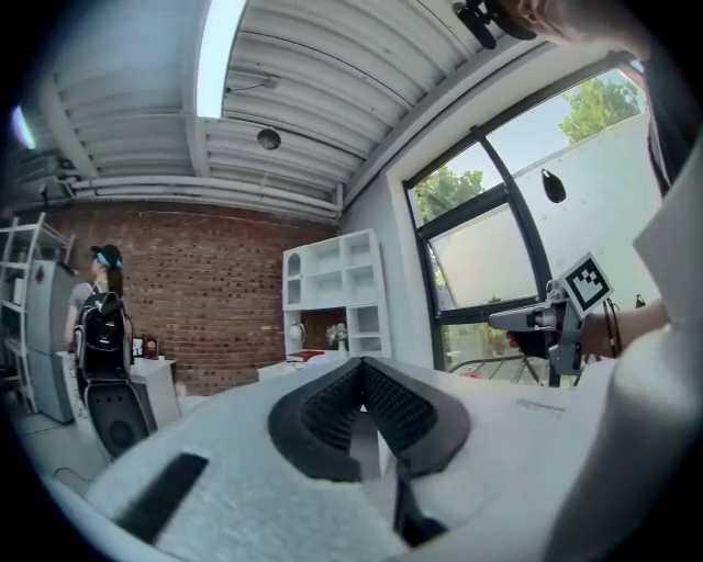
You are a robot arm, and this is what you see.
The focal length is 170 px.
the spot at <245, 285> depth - 1658 millimeters
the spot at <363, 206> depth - 2022 millimeters
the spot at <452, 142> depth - 1193 millimeters
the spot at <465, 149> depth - 1169 millimeters
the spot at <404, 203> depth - 1656 millimeters
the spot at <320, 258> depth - 1840 millimeters
